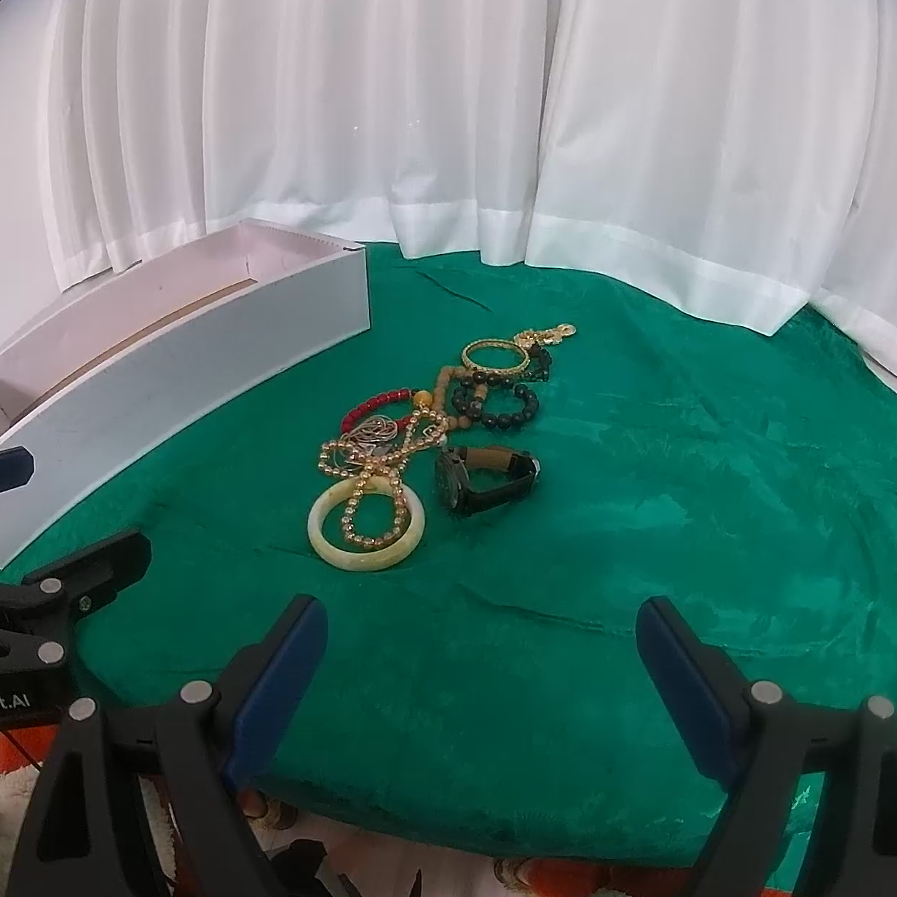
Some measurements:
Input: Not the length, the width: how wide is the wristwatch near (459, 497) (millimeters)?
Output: 68 millimeters
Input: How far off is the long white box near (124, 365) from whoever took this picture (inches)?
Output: 10.9 inches
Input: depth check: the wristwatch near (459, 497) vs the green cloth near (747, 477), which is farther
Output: the green cloth
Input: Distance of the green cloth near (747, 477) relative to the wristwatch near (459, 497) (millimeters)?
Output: 251 millimeters
